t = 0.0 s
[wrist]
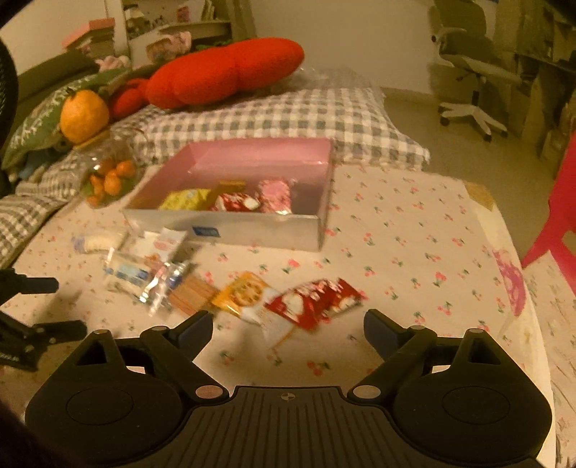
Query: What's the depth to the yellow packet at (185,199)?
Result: Its depth is about 33.3cm.
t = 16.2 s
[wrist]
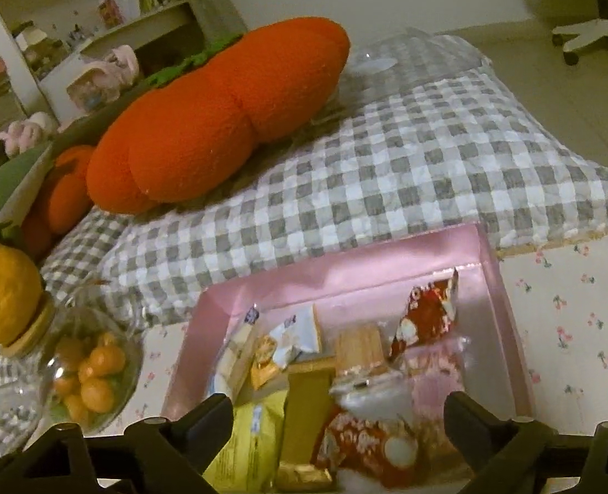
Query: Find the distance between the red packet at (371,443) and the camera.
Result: 21.0cm or so.
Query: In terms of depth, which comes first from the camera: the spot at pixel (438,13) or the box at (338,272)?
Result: the box at (338,272)
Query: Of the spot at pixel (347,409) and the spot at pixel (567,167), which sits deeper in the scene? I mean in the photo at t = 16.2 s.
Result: The spot at pixel (567,167) is further.
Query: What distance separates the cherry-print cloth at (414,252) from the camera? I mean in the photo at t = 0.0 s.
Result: It's roughly 26.9cm from the lens.
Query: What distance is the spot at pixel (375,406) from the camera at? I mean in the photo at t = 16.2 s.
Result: Somewhere near 24.0cm.
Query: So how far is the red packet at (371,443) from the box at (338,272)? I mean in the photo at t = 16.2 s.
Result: Straight line: 16.6cm.
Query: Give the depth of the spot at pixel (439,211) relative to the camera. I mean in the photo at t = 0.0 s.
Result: 31.3cm, roughly.
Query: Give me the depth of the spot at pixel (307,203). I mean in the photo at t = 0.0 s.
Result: Its depth is about 34.0cm.
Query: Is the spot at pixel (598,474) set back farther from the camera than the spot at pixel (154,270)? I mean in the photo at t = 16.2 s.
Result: No.
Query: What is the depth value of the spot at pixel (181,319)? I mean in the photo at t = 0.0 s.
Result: The camera is 23.3cm from the spot at pixel (181,319).
